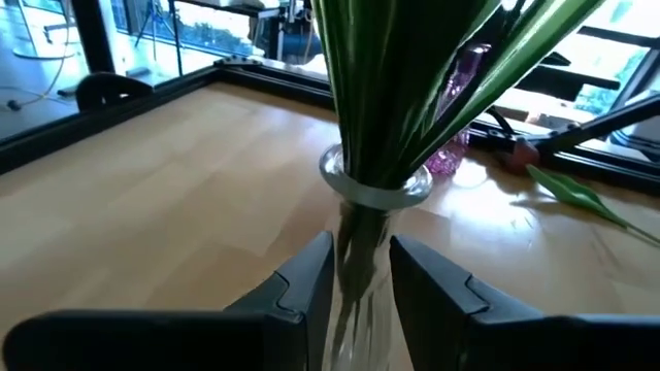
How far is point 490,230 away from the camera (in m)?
0.330

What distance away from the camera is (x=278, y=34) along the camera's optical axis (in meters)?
2.069

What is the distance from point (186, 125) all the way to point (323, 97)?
0.210 meters

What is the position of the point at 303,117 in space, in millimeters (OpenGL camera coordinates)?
(-42, 104, -485)

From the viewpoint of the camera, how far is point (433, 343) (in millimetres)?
74

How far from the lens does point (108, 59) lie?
6.272 feet

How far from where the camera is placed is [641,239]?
35.7 centimetres

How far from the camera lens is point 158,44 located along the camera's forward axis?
3.262 m

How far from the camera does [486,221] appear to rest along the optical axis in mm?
342

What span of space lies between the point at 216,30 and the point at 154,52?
0.727m

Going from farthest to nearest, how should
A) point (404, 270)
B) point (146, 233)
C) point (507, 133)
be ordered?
point (507, 133) > point (146, 233) > point (404, 270)

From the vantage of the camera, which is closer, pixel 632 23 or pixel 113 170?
pixel 113 170

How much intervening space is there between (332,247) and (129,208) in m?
0.249

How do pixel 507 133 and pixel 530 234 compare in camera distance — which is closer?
pixel 530 234

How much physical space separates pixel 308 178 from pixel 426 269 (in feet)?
0.937

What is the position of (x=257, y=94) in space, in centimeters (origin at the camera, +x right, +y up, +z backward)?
(-12.1, 15.2, -53.3)

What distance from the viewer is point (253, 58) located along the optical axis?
631 mm
